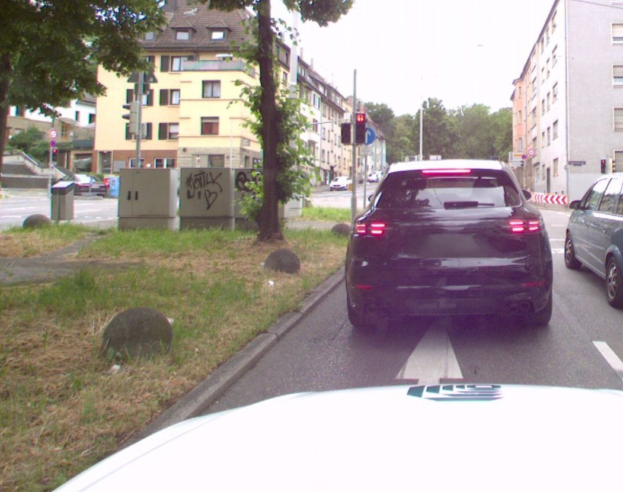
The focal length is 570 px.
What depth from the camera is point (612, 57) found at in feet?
104

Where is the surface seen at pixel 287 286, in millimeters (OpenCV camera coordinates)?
(-217, 456, 7271)

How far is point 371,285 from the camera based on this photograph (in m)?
5.08

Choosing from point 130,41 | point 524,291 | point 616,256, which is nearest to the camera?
point 524,291

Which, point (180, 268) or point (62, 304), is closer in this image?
point (62, 304)

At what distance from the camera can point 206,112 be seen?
4945cm

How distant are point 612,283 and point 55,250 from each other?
29.8 ft

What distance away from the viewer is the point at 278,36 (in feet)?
32.8

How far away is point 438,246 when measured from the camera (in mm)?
4935

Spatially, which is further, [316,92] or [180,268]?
[316,92]

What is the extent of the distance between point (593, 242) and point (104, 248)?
782cm

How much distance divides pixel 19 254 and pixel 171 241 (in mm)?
2145

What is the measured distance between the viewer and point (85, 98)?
10.6 metres

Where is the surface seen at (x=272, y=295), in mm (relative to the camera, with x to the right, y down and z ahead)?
(-359, 527, 6908)

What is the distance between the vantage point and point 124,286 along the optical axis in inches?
269

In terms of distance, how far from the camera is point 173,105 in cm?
5365

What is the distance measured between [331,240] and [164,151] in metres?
45.1

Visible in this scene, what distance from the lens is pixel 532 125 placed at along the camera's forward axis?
163 feet

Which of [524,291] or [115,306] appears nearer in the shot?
[524,291]

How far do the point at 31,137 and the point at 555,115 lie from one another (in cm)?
5494

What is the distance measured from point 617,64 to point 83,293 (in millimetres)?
34694

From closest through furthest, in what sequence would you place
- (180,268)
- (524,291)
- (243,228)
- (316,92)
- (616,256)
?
(524,291) → (616,256) → (180,268) → (243,228) → (316,92)

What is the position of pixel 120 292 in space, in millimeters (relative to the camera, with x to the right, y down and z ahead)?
(-1817, 415, 6527)
